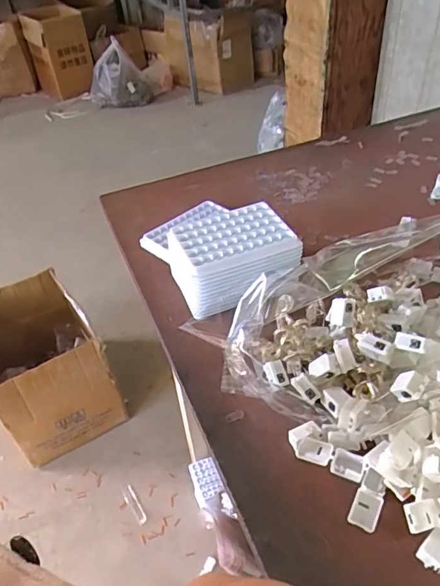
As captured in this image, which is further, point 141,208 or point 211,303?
point 141,208

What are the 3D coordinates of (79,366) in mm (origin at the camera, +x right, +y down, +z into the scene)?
(-325, 170, 1075)

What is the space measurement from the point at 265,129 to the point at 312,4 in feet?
2.74

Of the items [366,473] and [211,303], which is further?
[211,303]

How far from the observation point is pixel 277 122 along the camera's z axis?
7.205ft

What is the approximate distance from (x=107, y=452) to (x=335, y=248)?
0.94m

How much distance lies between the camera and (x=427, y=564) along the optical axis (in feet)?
1.05

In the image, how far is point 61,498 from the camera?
3.692 ft

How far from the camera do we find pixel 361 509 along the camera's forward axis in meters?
0.35

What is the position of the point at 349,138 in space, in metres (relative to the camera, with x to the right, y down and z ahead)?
(0.230, -0.275, 0.848)

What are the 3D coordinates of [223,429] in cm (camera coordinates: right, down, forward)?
(0.3, 12.5, 42.2)

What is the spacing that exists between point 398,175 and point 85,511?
3.290 ft

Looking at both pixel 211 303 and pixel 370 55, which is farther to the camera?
pixel 370 55

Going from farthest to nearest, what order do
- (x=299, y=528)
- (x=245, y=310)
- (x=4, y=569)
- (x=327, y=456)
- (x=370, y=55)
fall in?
(x=370, y=55)
(x=245, y=310)
(x=327, y=456)
(x=299, y=528)
(x=4, y=569)

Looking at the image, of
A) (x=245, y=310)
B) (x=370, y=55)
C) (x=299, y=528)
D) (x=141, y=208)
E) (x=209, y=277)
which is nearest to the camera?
(x=299, y=528)

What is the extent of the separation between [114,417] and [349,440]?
949 mm

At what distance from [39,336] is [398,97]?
4.119 feet

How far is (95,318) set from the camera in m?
1.77

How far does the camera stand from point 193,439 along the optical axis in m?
0.99

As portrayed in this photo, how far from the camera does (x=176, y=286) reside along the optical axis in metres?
0.57

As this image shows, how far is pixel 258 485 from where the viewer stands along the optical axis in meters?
0.37

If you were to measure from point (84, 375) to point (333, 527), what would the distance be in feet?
2.80

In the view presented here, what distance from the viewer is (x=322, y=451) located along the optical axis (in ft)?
1.27
